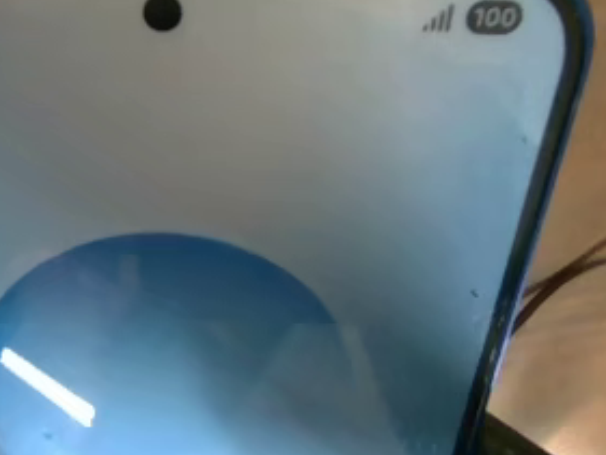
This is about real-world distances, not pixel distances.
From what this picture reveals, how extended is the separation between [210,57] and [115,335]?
0.112 feet

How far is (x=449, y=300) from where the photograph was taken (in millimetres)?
80

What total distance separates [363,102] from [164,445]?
1.94 inches

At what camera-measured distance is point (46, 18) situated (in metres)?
0.06

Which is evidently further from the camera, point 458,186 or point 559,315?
point 559,315

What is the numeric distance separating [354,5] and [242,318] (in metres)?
0.04

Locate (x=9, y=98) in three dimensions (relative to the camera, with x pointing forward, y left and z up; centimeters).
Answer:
(6.2, 2.7, 1.2)

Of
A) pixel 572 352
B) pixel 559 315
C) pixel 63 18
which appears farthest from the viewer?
pixel 572 352

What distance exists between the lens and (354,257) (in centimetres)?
7.6

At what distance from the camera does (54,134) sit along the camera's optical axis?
0.06m

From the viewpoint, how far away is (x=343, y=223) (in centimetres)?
7.3

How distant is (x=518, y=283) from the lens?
0.08 metres

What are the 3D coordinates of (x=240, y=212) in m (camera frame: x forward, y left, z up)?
(0.071, 0.007, 0.002)

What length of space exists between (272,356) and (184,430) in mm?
15

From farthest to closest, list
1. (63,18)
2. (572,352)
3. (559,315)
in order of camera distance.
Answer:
(572,352)
(559,315)
(63,18)

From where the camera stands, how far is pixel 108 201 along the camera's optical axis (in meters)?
0.07

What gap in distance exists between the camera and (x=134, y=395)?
8.3 centimetres

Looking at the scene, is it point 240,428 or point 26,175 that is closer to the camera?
point 26,175

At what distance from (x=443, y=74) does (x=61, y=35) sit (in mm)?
35

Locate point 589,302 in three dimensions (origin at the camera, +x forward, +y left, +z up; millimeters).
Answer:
(407, -150, -40)

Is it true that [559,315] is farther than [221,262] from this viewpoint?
Yes

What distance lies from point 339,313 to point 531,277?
0.29m

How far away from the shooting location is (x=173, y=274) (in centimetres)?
7.5
